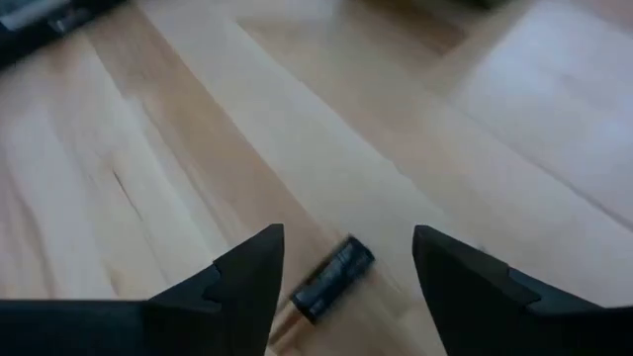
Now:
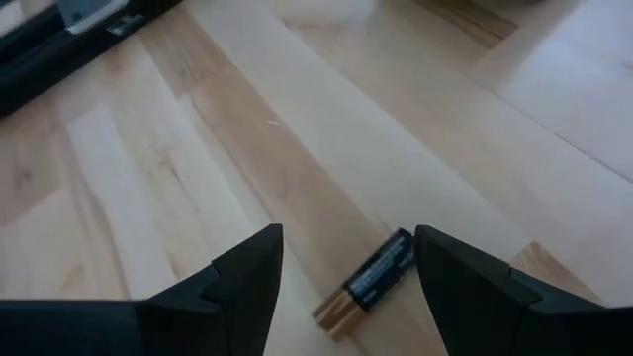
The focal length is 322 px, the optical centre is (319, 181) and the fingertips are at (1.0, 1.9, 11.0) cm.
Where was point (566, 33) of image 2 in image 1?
[515, 44]
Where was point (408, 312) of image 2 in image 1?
[359, 322]
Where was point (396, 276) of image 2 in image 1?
[344, 284]
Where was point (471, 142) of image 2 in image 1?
[422, 149]
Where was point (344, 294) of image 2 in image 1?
[290, 305]
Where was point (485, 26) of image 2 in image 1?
[438, 34]
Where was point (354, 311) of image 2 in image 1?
[300, 323]
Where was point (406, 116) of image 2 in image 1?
[359, 122]
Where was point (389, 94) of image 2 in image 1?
[343, 99]
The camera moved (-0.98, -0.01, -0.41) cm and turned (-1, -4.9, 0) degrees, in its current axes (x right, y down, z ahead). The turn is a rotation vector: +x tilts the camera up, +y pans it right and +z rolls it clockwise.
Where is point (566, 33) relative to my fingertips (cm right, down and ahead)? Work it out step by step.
Match in image 1: (515, 44)
Lens distortion: small
Corrected for the turn = (515, 44) rotated by (1, 4.9, 0) degrees = (557, 29)
Parallax in x = 557 - 566 = -9 px, too small to triangulate
Estimated depth ≈ 16.5 cm
Right of the camera ≈ 12.8 cm
Down from the camera ≈ -7.7 cm
From the fingertips = (right, down, depth) - fingertips = (12.8, -7.7, 16.5) - (1.0, 1.9, 11.0) = (11.8, -9.6, 5.5) cm
Is that point where the fingertips would close? no
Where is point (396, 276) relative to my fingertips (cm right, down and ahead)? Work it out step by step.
Match in image 1: (344, 284)
Lens distortion: small
Corrected for the turn = (344, 284) rotated by (1, 4.9, 0) degrees = (372, 279)
Parallax in x = 372 - 396 = -24 px
Pixels from centre = 372 - 319 = 53 px
Depth = (focal length × move right - pixels from centre × move ahead) / parallax = (322 × (-0.98) - 53 × (-0.41)) / (-24) = (-315.56 - (-21.73)) / (-24) = -293.83 / (-24) = 12.2 cm
Right of the camera = (x - centre x) × depth / focal length = (396 - 319) × 12.2 / 322 = 2.9 cm
Down from the camera = (y - centre y) × depth / focal length = (276 - 181) × 12.2 / 322 = 3.6 cm
From the fingertips = (right, down, depth) - fingertips = (2.9, 3.6, 12.2) - (1.0, 1.9, 11.0) = (1.9, 1.7, 1.2) cm
Is that point where the fingertips would close? no
